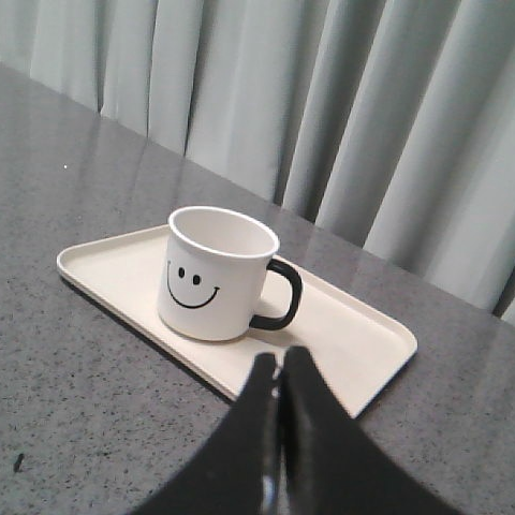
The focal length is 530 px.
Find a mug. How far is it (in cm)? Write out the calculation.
Location: (210, 289)
Opposite edges: (164, 267), (301, 286)
Span in pixels = √((301 - 164)² + (286 - 267)²) = 138 px
Physical span ≈ 11.4 cm
Distance from the camera = focal length × physical span / span in pixels = 530 × 11.4 / 138 = 43.8 cm
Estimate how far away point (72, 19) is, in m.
0.96
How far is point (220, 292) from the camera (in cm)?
41.7
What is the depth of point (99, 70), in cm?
97.6
